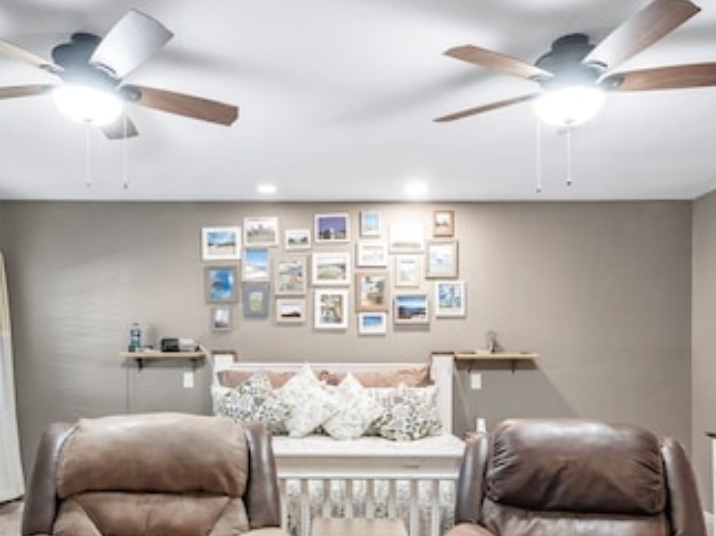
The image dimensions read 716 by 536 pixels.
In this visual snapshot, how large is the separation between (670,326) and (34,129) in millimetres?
5003

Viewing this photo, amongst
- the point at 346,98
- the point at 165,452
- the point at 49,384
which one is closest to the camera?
the point at 165,452

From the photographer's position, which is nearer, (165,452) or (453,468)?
(165,452)

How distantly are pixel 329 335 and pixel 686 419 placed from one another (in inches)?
122

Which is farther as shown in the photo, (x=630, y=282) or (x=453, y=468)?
(x=630, y=282)

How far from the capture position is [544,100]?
278 centimetres

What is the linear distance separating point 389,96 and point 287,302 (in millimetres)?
2400

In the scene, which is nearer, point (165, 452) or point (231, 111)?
point (165, 452)

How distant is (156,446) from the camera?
2.29 meters

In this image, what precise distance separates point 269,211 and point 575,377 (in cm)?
297

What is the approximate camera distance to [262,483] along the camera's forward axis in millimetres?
2346

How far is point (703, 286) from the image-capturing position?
5.19 metres

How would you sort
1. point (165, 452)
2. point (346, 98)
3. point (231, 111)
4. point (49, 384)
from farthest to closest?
point (49, 384), point (346, 98), point (231, 111), point (165, 452)

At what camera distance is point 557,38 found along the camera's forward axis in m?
2.74

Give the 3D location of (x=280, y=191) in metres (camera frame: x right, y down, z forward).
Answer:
(-0.64, -0.59, 5.09)

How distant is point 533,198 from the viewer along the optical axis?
5374 millimetres

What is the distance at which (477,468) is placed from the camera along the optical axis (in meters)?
2.45

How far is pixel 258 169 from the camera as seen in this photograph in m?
4.51

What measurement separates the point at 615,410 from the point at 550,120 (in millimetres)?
3299

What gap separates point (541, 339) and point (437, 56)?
3.08 metres

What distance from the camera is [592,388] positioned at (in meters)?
5.22

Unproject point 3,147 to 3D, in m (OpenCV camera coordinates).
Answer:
(-2.27, -0.75, 3.95)

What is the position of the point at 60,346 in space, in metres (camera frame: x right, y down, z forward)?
(-2.55, 0.69, 5.10)
